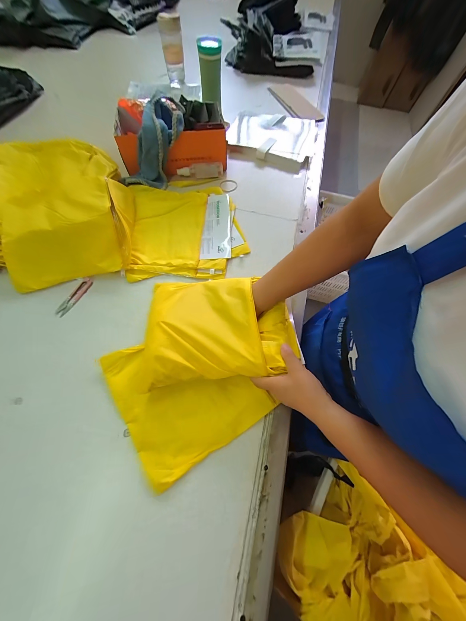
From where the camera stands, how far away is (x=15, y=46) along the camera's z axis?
39.02 inches

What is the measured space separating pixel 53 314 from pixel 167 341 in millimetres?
306

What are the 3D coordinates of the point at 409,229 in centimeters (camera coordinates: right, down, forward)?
(14.7, -6.8, 18.1)

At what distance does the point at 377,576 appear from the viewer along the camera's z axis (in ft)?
1.883

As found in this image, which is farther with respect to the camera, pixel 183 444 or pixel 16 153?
pixel 16 153

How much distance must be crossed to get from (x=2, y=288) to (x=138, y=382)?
0.405 metres

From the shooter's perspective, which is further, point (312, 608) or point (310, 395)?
point (312, 608)

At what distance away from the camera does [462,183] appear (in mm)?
153

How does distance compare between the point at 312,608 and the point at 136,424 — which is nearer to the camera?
the point at 136,424

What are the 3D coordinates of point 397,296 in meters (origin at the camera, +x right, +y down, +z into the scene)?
(0.136, -0.012, 0.179)

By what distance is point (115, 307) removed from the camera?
19.45 inches

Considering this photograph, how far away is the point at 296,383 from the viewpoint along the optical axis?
1.036 ft

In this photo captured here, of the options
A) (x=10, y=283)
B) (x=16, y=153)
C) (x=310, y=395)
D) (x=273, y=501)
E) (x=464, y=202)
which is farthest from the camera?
(x=16, y=153)

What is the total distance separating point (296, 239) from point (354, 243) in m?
0.308

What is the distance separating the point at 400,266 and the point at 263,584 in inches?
18.55

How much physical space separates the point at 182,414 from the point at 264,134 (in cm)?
102.6

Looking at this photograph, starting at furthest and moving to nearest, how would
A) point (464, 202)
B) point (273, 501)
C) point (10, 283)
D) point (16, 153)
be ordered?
point (16, 153) → point (10, 283) → point (273, 501) → point (464, 202)

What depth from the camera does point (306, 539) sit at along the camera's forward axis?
653mm

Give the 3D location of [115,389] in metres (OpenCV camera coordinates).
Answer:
(-0.226, 0.151, 0.415)

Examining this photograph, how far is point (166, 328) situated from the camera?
40.0cm

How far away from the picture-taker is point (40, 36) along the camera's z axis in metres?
0.958

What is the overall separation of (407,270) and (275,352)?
227 mm

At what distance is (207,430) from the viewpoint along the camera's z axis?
393 mm
